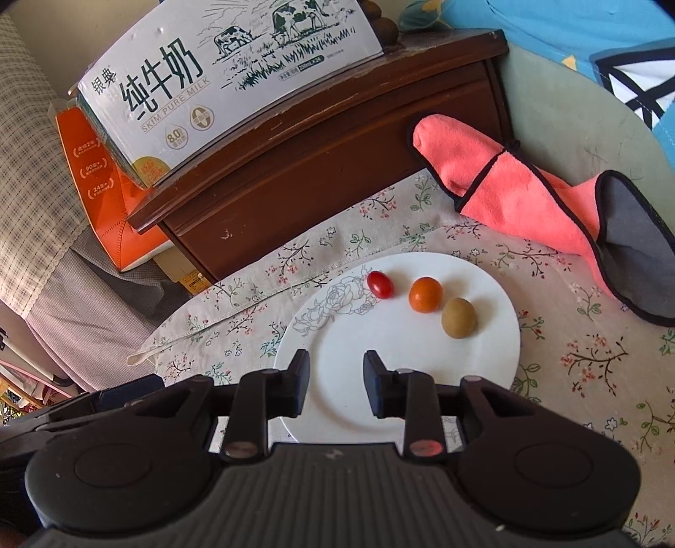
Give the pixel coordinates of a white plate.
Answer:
(485, 366)

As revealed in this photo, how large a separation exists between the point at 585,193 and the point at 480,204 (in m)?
0.115

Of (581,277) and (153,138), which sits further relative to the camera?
(153,138)

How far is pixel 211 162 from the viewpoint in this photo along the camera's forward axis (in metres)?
0.291

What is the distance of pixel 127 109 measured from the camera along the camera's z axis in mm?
285

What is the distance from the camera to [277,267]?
1.182 feet

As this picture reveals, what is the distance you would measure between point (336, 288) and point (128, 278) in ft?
1.373

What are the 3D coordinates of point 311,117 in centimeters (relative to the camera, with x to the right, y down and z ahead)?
(-2.2, -16.2, 27.8)

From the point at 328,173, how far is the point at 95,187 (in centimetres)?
42.2

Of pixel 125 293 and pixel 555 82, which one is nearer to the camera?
pixel 555 82

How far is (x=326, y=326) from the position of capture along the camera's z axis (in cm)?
29.1

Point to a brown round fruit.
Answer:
[459, 316]

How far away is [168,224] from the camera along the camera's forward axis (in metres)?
0.350

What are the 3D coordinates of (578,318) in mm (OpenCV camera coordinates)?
(189, 27, 187)

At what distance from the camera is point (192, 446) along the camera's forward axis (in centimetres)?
5.4

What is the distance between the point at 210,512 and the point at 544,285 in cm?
27.3

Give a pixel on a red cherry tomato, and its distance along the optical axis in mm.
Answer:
(380, 284), 275 mm

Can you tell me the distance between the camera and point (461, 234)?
1.014 ft

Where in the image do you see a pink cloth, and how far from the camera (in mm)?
[506,198], 278 mm

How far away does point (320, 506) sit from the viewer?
4.2 cm
